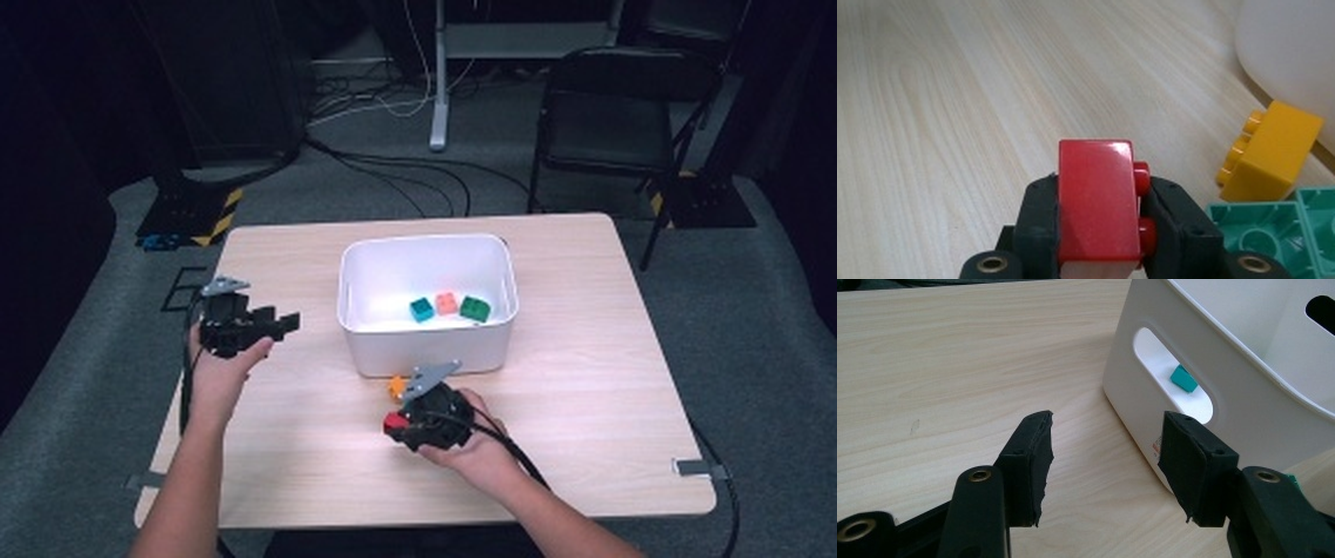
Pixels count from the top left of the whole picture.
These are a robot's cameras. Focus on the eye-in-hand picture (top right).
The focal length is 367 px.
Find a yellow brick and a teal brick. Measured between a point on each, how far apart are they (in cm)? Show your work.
Yellow brick: at (1271, 150), depth ≈ 12.9 cm
Teal brick: at (1318, 234), depth ≈ 13.0 cm
Difference in the image plane ≈ 3.5 cm
Depth difference = 13.0 - 12.9 = 0.1 cm
Straight-line distance = √(difference in the image plane² + depth difference²) = √(3.5² + 0.1²) = 3.5 cm
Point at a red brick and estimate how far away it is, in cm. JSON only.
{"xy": [1098, 213], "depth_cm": 9.1}
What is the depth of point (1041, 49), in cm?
21.0
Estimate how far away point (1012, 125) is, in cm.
18.6
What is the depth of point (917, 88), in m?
0.206
